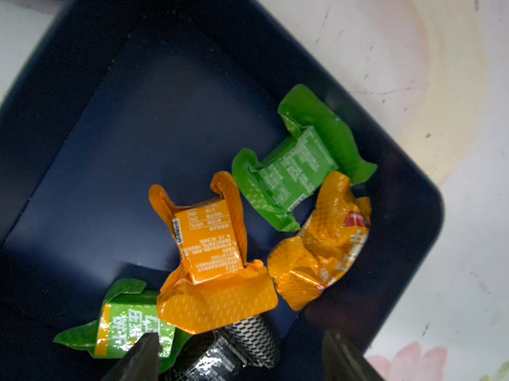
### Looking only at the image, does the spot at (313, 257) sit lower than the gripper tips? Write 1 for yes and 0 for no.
0

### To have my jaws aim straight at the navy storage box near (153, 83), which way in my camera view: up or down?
up

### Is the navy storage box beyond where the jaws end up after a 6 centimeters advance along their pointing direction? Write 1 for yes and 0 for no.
1

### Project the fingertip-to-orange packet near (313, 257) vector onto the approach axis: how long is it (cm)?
6.2 centimeters

